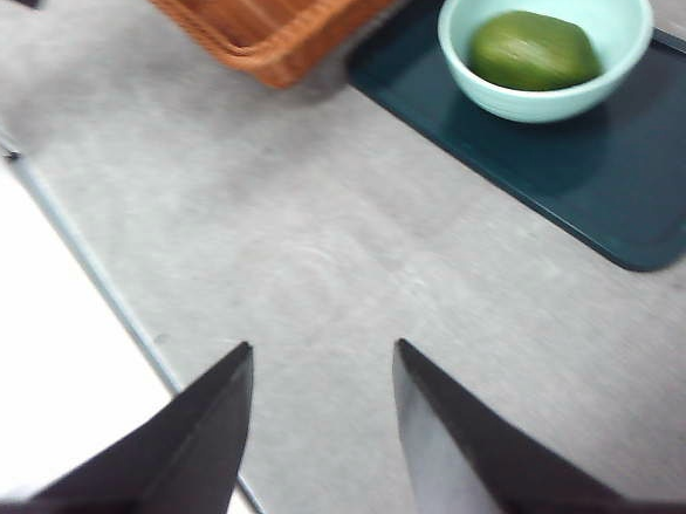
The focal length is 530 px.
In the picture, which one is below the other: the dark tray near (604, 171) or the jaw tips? In the picture, the jaw tips are below the dark tray near (604, 171).
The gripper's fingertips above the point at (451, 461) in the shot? Yes.
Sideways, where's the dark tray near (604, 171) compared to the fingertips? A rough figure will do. Best guess: 0.18 meters to the right.
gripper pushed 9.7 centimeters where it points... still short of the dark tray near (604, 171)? yes
